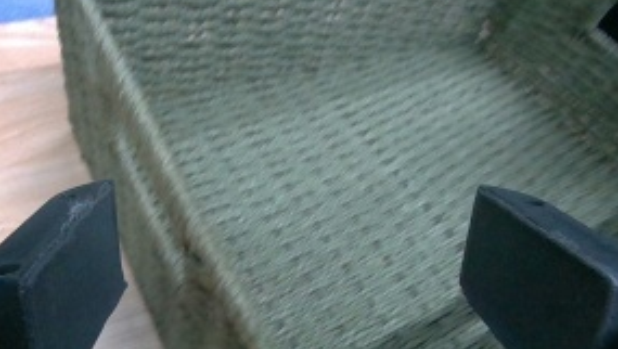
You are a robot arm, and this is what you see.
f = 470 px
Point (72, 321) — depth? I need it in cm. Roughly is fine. 7 centimetres
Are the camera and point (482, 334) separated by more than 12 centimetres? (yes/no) yes
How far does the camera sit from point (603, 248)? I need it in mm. 79 millimetres
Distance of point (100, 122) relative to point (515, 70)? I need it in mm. 378 millimetres
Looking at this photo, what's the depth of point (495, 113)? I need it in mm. 412 millimetres
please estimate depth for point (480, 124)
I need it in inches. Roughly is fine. 16 inches
